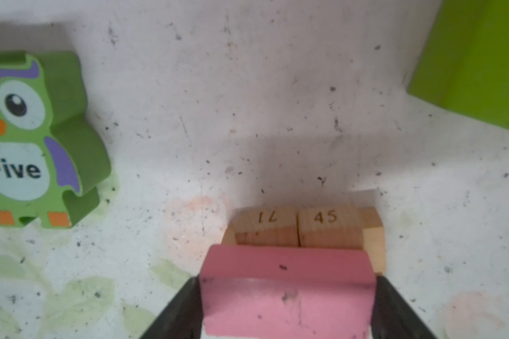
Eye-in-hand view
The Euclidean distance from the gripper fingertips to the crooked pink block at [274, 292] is 0.6 cm.
